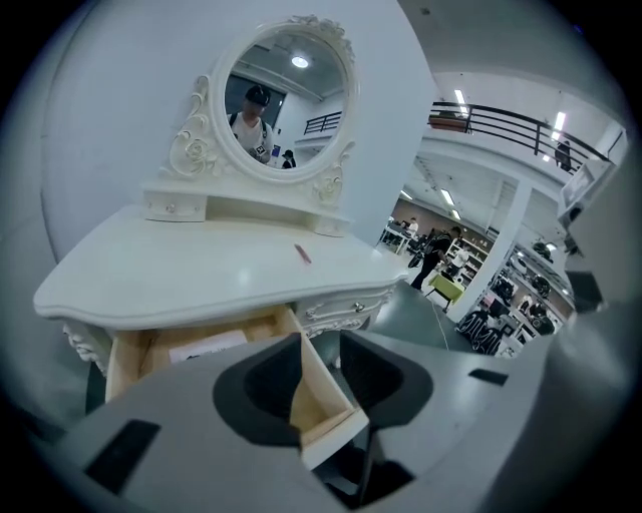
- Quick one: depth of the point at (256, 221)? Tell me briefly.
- Along the camera's viewing axis, the point at (256, 221) is 49.2 centimetres out.
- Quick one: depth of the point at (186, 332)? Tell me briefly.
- Along the camera's viewing axis, the point at (186, 332) is 22.4 centimetres out.
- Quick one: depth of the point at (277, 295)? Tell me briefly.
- Along the camera's viewing axis, the point at (277, 295) is 23.9 centimetres out.
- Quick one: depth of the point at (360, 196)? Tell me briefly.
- Along the camera's viewing axis, the point at (360, 196) is 76.7 centimetres out.
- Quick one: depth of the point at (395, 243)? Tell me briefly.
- Along the camera's viewing axis, the point at (395, 243) is 551.6 centimetres out.
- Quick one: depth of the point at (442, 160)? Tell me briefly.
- Along the camera's viewing axis, the point at (442, 160) is 224.7 centimetres out.
